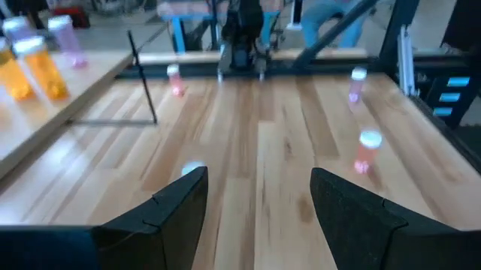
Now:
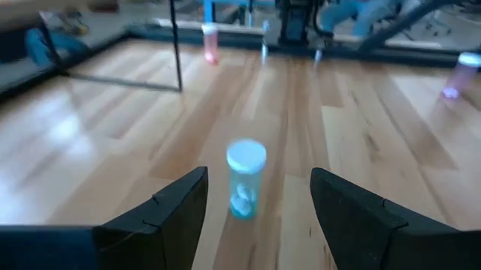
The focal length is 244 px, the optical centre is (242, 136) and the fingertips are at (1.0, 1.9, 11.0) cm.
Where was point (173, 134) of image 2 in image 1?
[154, 159]
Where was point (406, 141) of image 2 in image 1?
[312, 142]
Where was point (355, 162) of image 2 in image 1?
[274, 162]
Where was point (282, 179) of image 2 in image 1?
[225, 183]
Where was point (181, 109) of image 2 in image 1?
[158, 138]
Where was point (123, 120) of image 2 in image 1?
[118, 153]
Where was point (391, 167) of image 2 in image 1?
[297, 162]
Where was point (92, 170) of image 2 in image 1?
[103, 194]
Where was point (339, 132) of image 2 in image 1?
[267, 141]
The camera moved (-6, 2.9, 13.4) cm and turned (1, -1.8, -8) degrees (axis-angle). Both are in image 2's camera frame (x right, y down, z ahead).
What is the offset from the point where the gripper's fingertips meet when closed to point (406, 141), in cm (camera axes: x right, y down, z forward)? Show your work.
Match in image 1: (312, 142)
Lens distortion: small
Without the rotation = (312, 142) rotated by (-1, 1.8, 8) degrees = (319, 157)
Disparity in x = 319 - 406 = -87 px
Pixels from centre = 319 - 242 = 77 px
Depth = (focal length * move right - pixels from centre * move ahead) / disparity = (244 * (-6) - 77 * 13.4) / (-87) = (-1464 - 1031.8) / (-87) = -2495.8 / (-87) = 28.7 cm
Right of the camera ~ 19.6 cm
Down from the camera ~ 0.5 cm
Offset = (right, down, depth) - fingertips = (19.6, 0.5, 28.7) - (1.0, 1.9, 11.0) = (18.6, -1.4, 17.7) cm
Would closing now pinch that exact spot? no
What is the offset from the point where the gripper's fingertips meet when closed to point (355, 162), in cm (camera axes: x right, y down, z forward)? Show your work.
Match in image 1: (274, 162)
Lens distortion: small
Without the rotation = (274, 162) rotated by (-1, 1.8, 8) degrees = (278, 171)
Disparity in x = 278 - 355 = -77 px
Pixels from centre = 278 - 242 = 36 px
Depth = (focal length * move right - pixels from centre * move ahead) / disparity = (244 * (-6) - 36 * 13.4) / (-77) = (-1464 - 482.4) / (-77) = -1946.4 / (-77) = 25.3 cm
Right of the camera ~ 11.8 cm
Down from the camera ~ 2.6 cm
Offset = (right, down, depth) - fingertips = (11.8, 2.6, 25.3) - (1.0, 1.9, 11.0) = (10.8, 0.7, 14.3) cm
Would closing now pinch that exact spot? no
